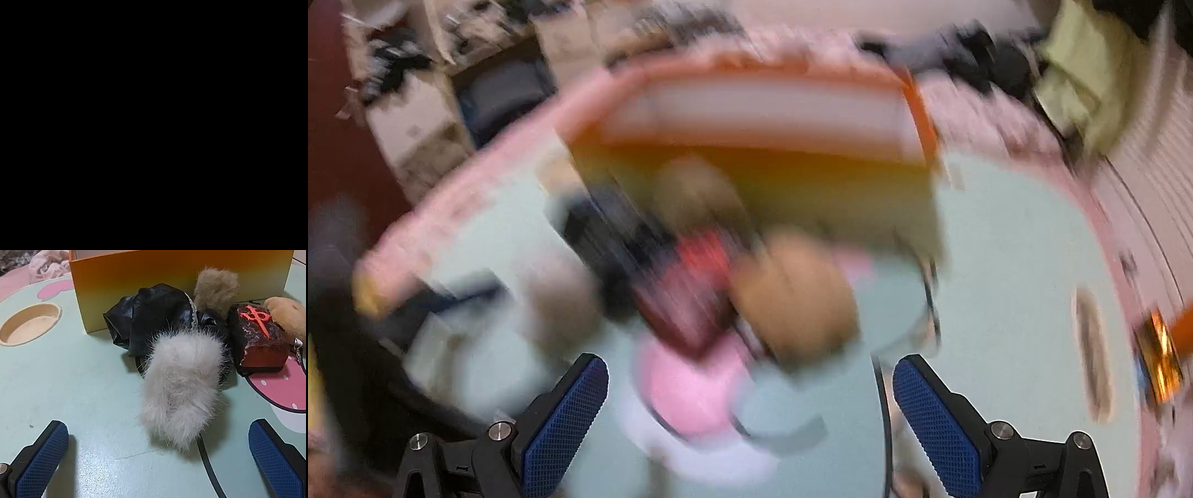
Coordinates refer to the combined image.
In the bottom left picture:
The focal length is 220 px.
the tan plush @ [295, 321] distance to camera - 13.6 cm
the red character @ [256, 316] observed depth - 13.9 cm
depth at the surface at [79, 305] - 15.3 cm
